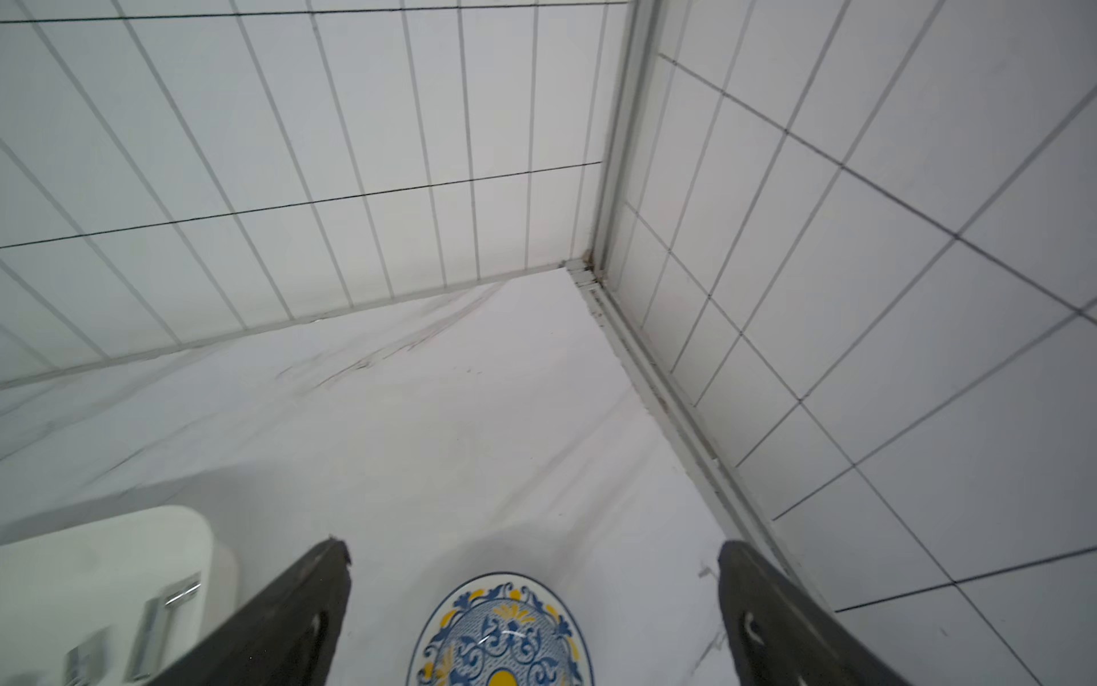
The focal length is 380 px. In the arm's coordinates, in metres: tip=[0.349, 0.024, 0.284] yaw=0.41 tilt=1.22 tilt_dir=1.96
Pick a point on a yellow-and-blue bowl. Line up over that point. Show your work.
Yellow-and-blue bowl: at (505, 629)
Spot straight below the gripper: (523, 670)
Gap right in the image ≈ -0.013 m
Gap up in the image ≈ 0.022 m
Image right, in the arm's axes = (cos(yaw), sin(yaw)) = (cos(0.41), sin(0.41)) = (0.917, 0.399)
Image up, in the arm's axes = (-sin(yaw), cos(yaw)) = (-0.399, 0.917)
Move = gap right × image right + gap up × image up = -0.013 × (0.917, 0.399) + 0.022 × (-0.399, 0.917) = (-0.021, 0.015) m
New position = tip + move = (0.349, 0.024) + (-0.021, 0.015) = (0.328, 0.039) m
Length of the move = √((-0.021)² + 0.015²) = 0.026 m
Lined up to begin with (within 0.02 m)? 0.026 ≥ 0.02, so no
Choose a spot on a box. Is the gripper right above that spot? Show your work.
Box: at (119, 547)
Spot straight below the gripper: (523, 670)
Gap right in the image ≈ -0.333 m
Gap up in the image ≈ 0.070 m
Image right, in the arm's axes = (cos(yaw), sin(yaw)) = (cos(0.41), sin(0.41)) = (0.917, 0.399)
Image up, in the arm's axes = (-sin(yaw), cos(yaw)) = (-0.399, 0.917)
Move = gap right × image right + gap up × image up = -0.333 × (0.917, 0.399) + 0.070 × (-0.399, 0.917) = (-0.333, -0.069) m
New position = tip + move = (0.349, 0.024) + (-0.333, -0.069) = (0.016, -0.045) m
Length of the move = √((-0.333)² + (-0.069)²) = 0.340 m
Lined up (within 0.02 m)? 0.340 ≥ 0.02, so no
